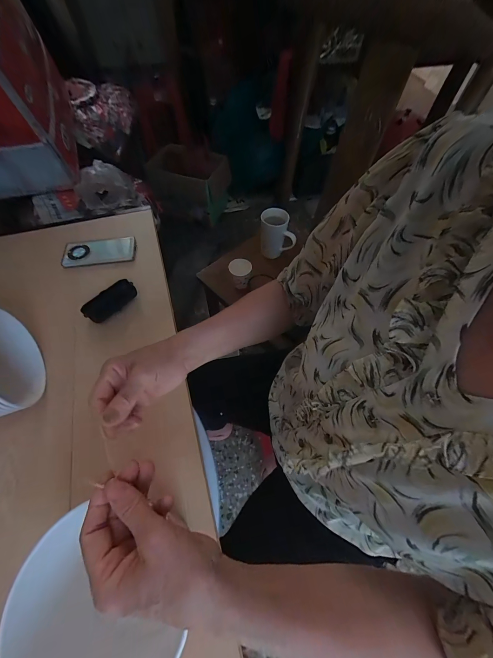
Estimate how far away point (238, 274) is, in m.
0.792
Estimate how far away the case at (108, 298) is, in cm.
56.4
